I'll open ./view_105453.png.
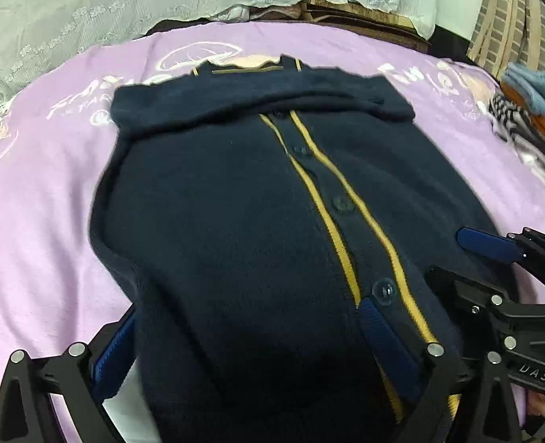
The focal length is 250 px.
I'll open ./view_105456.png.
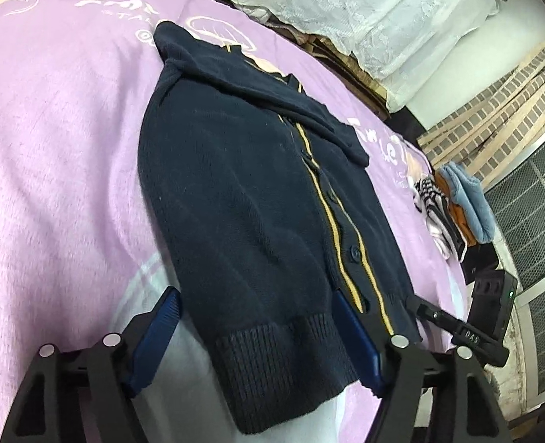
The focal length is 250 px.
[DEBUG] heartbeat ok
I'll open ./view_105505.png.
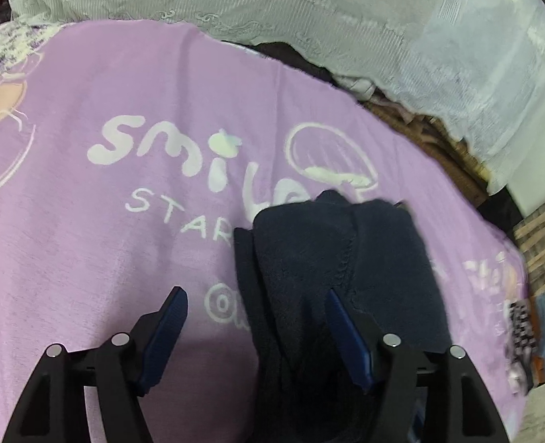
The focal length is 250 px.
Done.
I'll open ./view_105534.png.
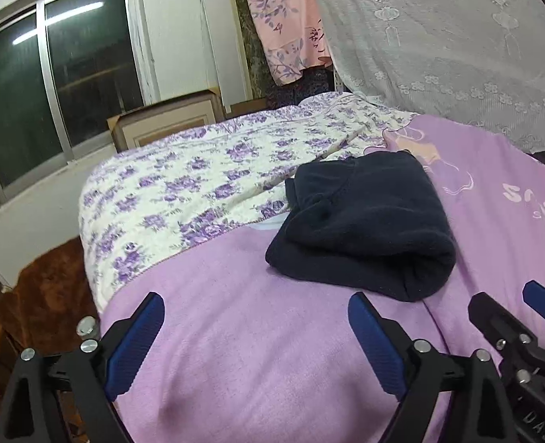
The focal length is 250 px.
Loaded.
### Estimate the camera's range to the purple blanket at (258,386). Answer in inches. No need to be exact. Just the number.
5

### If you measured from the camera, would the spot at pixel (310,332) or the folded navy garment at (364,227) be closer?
spot at pixel (310,332)

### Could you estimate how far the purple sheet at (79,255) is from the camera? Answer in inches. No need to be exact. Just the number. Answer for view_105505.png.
5

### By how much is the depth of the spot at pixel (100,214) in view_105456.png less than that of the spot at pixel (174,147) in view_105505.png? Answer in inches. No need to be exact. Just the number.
4

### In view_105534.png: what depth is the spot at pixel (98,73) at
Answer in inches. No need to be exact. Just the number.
35

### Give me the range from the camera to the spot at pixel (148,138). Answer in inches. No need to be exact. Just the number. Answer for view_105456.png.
5

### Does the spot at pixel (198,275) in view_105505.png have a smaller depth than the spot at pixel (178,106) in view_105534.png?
Yes.

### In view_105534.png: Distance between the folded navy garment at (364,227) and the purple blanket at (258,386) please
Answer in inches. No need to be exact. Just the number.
5

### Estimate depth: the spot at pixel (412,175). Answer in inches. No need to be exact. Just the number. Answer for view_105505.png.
15

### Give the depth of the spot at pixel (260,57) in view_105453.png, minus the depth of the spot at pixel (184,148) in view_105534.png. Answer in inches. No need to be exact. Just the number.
-7

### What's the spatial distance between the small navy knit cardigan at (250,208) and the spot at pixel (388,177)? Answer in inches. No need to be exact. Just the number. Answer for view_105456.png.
16

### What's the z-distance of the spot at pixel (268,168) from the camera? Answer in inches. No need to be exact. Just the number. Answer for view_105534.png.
16

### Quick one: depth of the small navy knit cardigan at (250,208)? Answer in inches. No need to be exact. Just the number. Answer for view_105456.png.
6

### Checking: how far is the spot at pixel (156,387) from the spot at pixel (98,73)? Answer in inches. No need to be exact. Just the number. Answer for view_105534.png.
58

